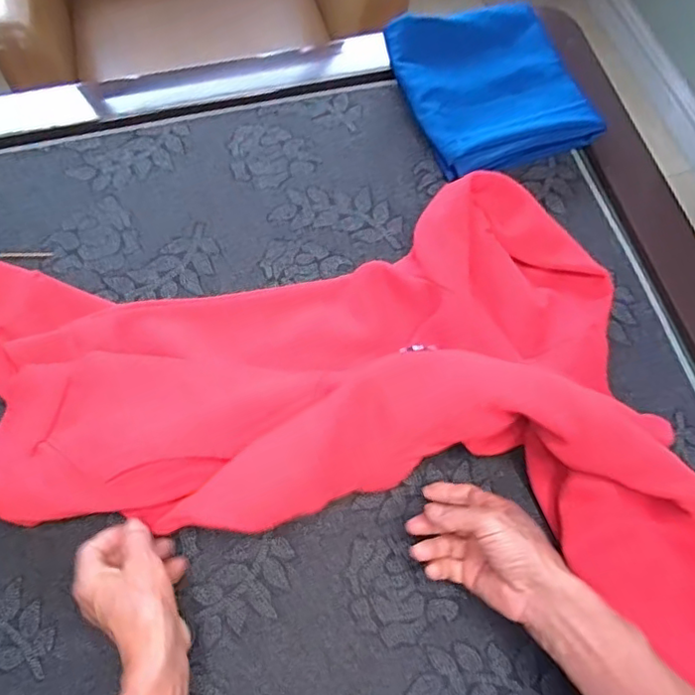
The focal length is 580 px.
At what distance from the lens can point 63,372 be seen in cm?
53.0

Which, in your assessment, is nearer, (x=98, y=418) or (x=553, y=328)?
(x=98, y=418)

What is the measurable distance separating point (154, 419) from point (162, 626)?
0.184m

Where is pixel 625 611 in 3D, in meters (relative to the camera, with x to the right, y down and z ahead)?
(0.226, 0.218, 0.475)

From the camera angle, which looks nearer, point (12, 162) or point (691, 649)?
point (691, 649)

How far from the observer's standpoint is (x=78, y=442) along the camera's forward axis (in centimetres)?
49.1

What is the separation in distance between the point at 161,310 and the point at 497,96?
454 millimetres

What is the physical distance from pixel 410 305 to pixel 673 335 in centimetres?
28.1

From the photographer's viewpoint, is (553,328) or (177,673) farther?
(553,328)

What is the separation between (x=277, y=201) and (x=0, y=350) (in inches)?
13.00

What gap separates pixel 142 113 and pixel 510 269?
1.517 feet

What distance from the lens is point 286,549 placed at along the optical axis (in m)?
0.514

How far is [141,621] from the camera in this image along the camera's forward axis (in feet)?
1.270

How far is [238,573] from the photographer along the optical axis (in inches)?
19.73

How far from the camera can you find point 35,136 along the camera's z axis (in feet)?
2.224

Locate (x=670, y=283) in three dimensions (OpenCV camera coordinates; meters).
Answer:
(0.340, -0.063, 0.658)

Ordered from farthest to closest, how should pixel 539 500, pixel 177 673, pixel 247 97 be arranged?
pixel 247 97, pixel 539 500, pixel 177 673

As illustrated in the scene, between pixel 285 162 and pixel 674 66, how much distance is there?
58.53 inches

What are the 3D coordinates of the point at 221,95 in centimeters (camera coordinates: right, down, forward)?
(-15.6, -29.9, 73.3)

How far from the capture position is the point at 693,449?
0.589 m

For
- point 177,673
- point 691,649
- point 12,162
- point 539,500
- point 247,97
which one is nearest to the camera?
point 177,673

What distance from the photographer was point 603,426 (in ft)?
1.521

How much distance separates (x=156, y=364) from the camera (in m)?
0.538
